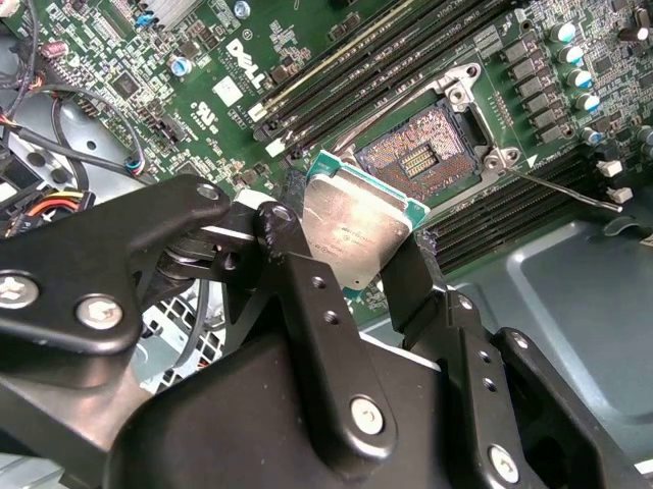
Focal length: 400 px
Estimate the camera's range to the spot at pixel x=242, y=185.
1) 62 centimetres 2) 40 centimetres 3) 16 centimetres 4) 25 centimetres
Answer:
4
Please estimate how far the spot at pixel x=333, y=40 lies from the spot at pixel x=588, y=243.
1) 77 centimetres 2) 39 centimetres 3) 19 centimetres 4) 10 centimetres
Answer:
3
What's the 3D distance the spot at pixel x=612, y=357 to the spot at pixel x=399, y=231?
1) 6 centimetres 2) 55 centimetres 3) 13 centimetres 4) 27 centimetres
Answer:
3
So how far away from us is the spot at pixel x=399, y=231 in this picture?
1) 7 centimetres 2) 30 centimetres 3) 14 centimetres
Answer:
3
Let me know the depth of the spot at pixel x=612, y=357.
1) 5 centimetres 2) 12 centimetres 3) 19 centimetres 4) 8 centimetres
Answer:
3
How much farther off is the spot at pixel x=333, y=40 than the spot at pixel x=124, y=346?
1) 8 centimetres 2) 58 centimetres 3) 15 centimetres 4) 29 centimetres
Answer:
3
Work out how far the spot at pixel x=536, y=309 is from the spot at pixel x=242, y=185.
1) 19 centimetres 2) 71 centimetres 3) 37 centimetres 4) 136 centimetres
Answer:
1
